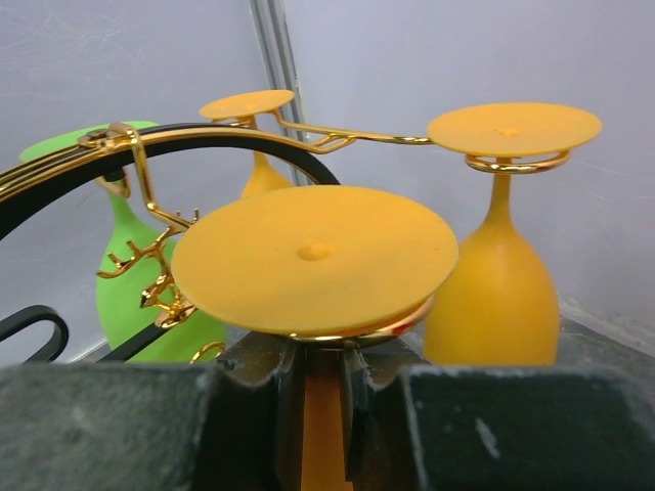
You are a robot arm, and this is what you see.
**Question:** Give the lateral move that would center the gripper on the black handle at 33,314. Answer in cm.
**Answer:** My estimate is 11.5 cm to the left.

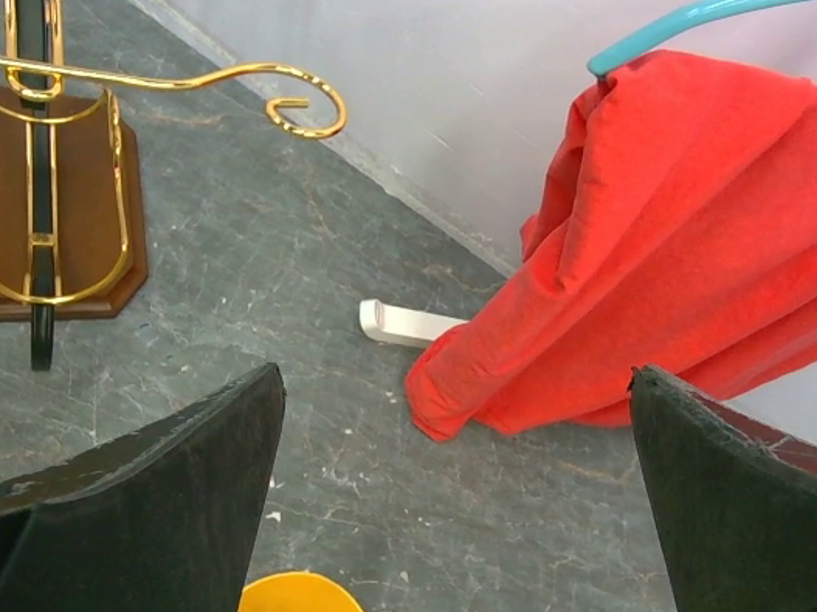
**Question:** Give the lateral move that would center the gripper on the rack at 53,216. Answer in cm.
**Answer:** My estimate is 30.0 cm to the left.

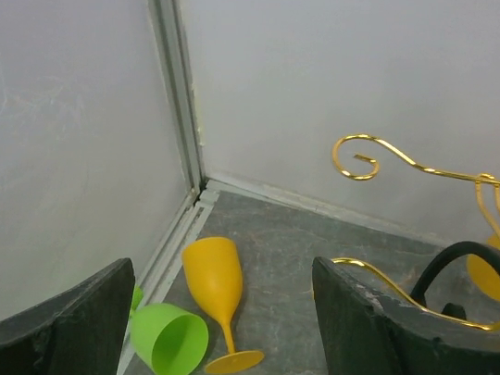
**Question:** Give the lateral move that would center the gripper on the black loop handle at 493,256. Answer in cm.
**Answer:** My estimate is 20.3 cm to the right.

